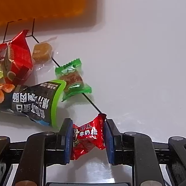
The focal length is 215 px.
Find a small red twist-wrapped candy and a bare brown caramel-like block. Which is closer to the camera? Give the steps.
Small red twist-wrapped candy: at (87, 140), depth: about 13.6 cm
Bare brown caramel-like block: at (42, 51), depth: about 24.3 cm
Depths: 13.6 < 24.3
Answer: small red twist-wrapped candy
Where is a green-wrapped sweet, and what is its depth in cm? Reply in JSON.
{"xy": [73, 79], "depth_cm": 20.8}
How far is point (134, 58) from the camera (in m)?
0.236
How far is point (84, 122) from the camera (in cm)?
19.9
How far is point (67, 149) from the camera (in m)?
0.092
